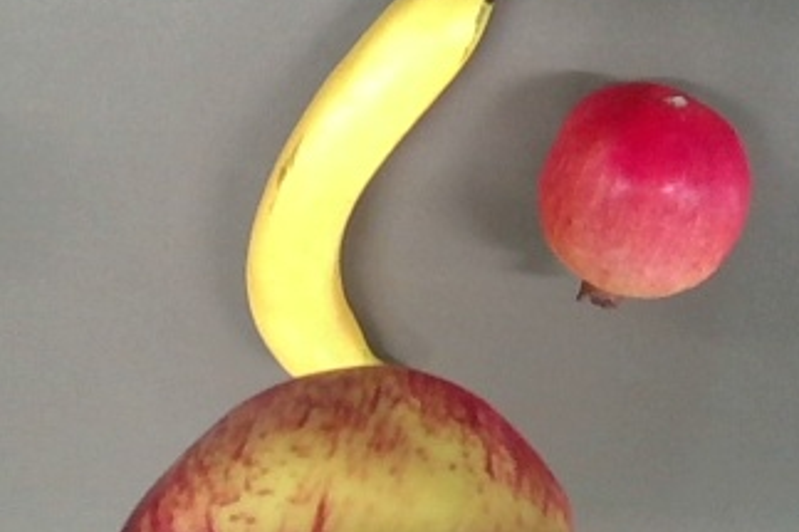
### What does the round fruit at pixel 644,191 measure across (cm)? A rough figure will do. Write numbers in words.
Seven centimetres.

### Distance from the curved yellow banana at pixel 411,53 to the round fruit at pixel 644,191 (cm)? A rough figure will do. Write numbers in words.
Ten centimetres.

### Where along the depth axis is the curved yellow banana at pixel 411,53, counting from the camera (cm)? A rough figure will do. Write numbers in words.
Thirty-five centimetres.

